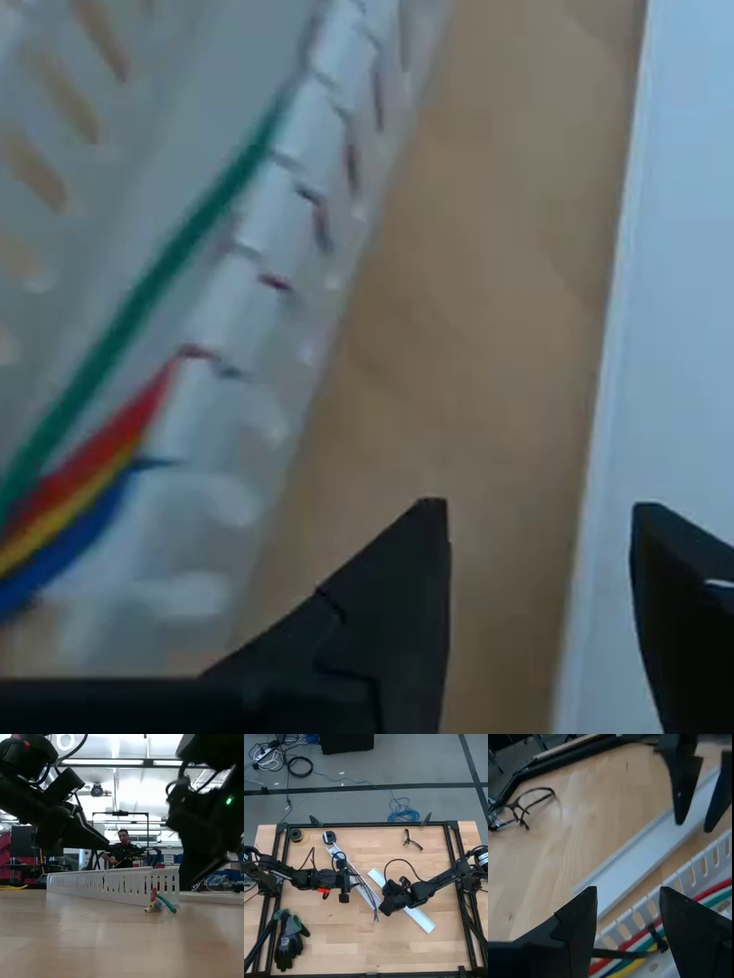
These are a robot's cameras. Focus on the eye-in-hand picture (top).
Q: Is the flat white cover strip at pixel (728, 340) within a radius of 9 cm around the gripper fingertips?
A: Yes.
